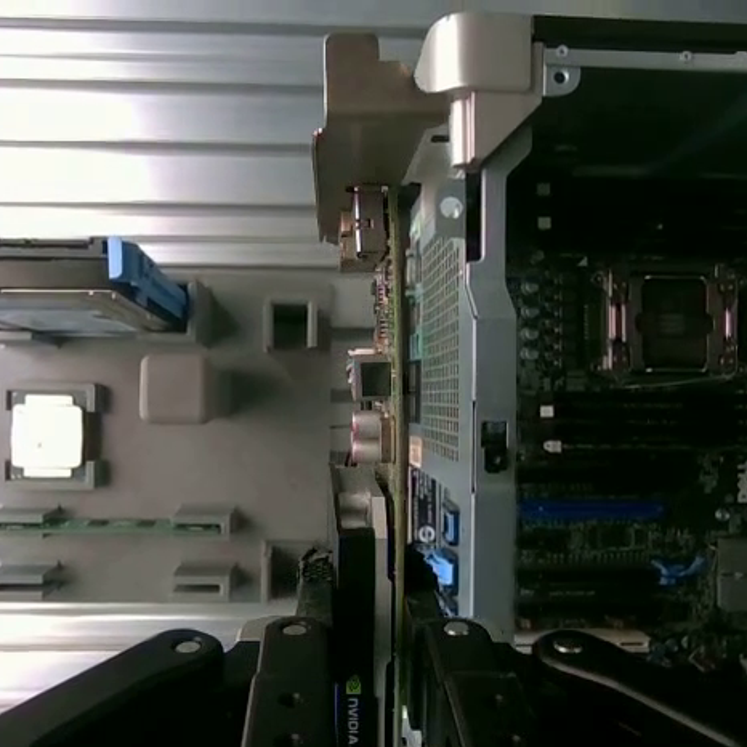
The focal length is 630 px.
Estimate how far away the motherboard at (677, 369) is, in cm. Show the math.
Real size ≈ 30.2 cm
Endpoints: (677, 181), (677, 661)
Size in pixels = 661 - 181 = 480 px
Distance = focal length × real size / size in pixels = 630 × 30.2 / 480 = 39.6 cm
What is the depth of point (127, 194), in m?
0.405
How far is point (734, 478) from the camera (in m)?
0.398
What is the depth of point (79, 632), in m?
0.400
